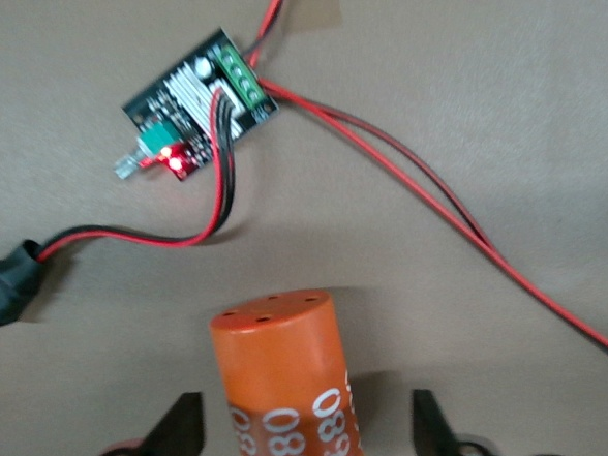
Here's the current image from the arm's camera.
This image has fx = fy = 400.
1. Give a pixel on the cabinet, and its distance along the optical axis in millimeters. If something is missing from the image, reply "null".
null
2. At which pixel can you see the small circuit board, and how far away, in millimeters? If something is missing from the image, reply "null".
(202, 103), 147 millimetres
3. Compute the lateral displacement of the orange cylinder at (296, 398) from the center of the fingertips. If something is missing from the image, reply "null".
2 millimetres left
